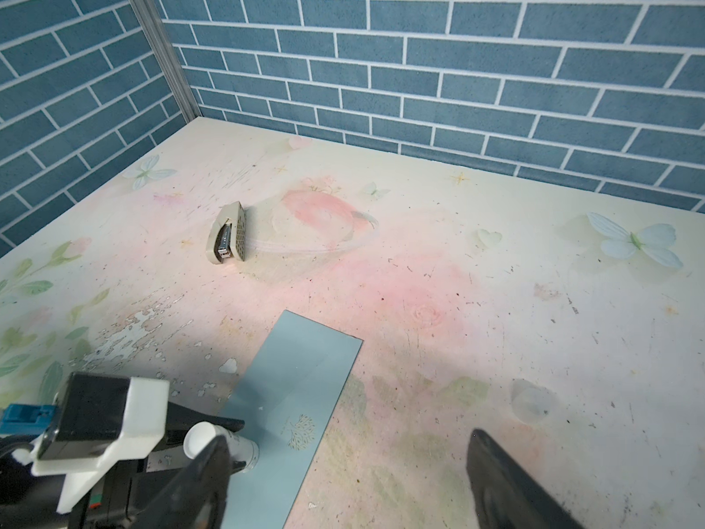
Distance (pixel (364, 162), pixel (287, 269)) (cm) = 27
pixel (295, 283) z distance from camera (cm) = 41
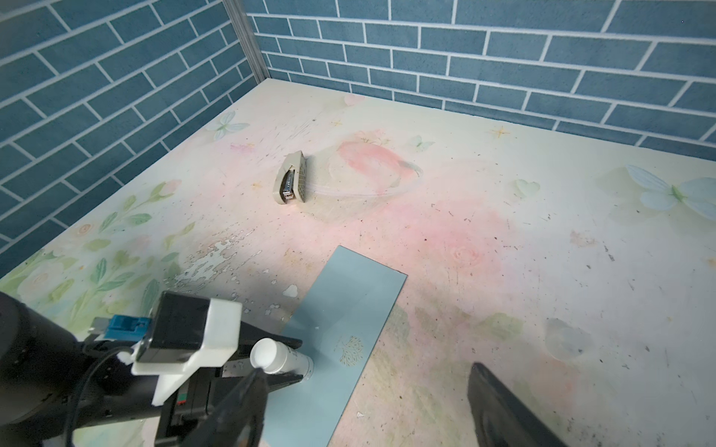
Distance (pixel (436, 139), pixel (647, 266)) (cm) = 34
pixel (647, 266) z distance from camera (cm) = 31
